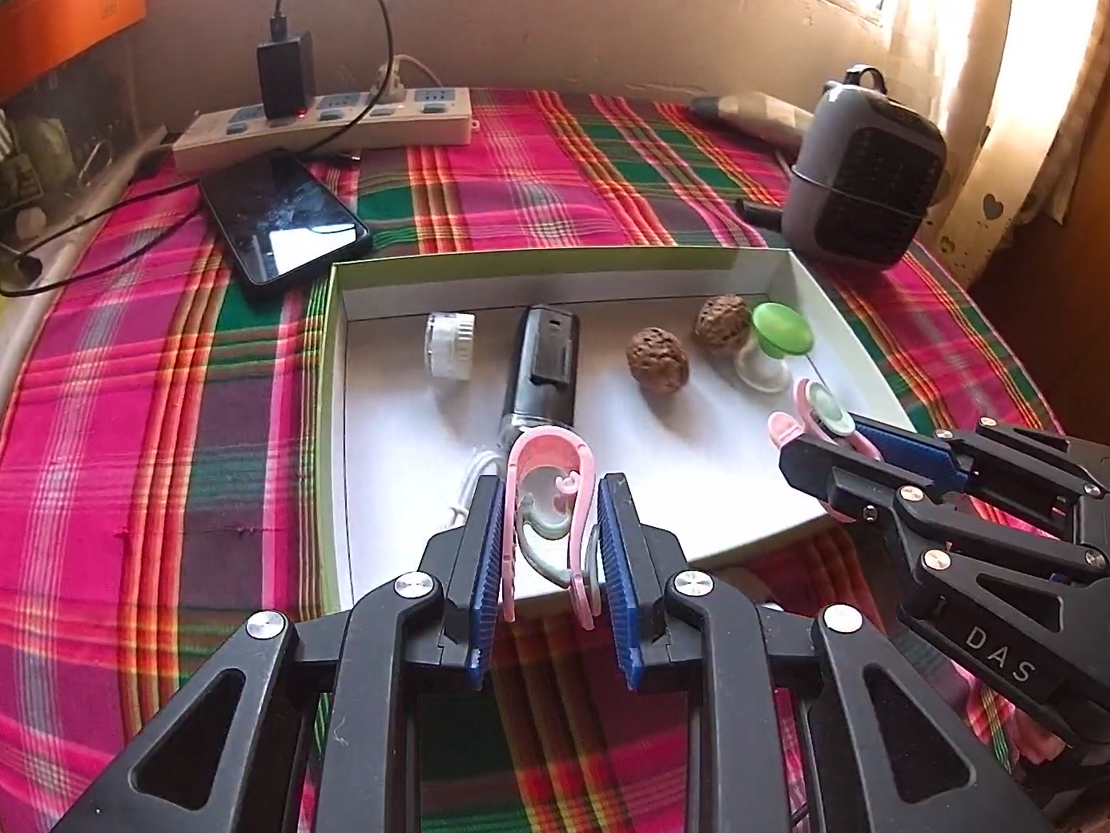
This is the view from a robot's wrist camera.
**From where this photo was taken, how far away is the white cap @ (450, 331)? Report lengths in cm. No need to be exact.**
Approximately 19cm.

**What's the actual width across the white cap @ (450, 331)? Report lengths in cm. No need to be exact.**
Approximately 2cm.

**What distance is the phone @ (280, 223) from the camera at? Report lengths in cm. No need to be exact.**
Approximately 25cm.

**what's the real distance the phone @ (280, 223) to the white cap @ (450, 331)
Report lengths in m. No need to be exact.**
Approximately 0.15m.

